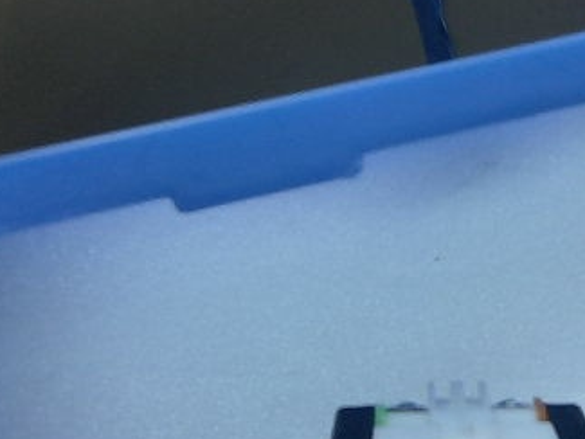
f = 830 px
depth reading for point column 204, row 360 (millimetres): 281
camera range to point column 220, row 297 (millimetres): 279
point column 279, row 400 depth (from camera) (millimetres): 282
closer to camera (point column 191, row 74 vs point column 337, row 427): point column 337, row 427
